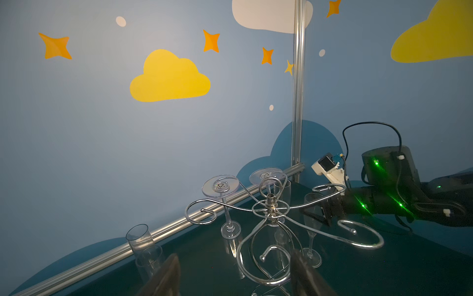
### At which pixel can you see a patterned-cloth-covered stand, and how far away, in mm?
There isn't a patterned-cloth-covered stand in this view.

### At which pixel can you see a hanging flute, and how far away, in mm?
[221, 185], 307 mm

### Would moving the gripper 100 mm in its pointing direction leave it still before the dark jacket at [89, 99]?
No dark jacket in view, so I can't say.

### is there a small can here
No.

